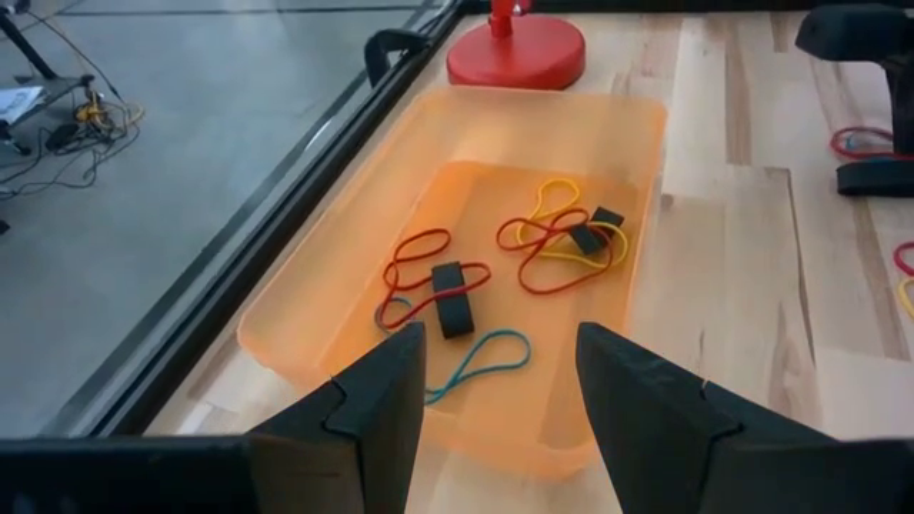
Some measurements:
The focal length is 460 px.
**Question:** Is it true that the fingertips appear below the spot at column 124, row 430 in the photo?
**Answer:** No.

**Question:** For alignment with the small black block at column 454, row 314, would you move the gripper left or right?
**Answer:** It's left for the small black block at column 454, row 314.

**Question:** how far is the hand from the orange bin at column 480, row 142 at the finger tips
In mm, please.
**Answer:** approx 310 mm

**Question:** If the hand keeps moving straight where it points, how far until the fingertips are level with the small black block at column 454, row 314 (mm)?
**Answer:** The small black block at column 454, row 314: 155 mm.

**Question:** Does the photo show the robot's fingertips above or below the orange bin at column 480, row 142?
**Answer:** The robot's fingertips appear below the orange bin at column 480, row 142 in the photo.

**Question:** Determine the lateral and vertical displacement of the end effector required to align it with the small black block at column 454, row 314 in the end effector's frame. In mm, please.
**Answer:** Go 15 mm left and 70 mm down.

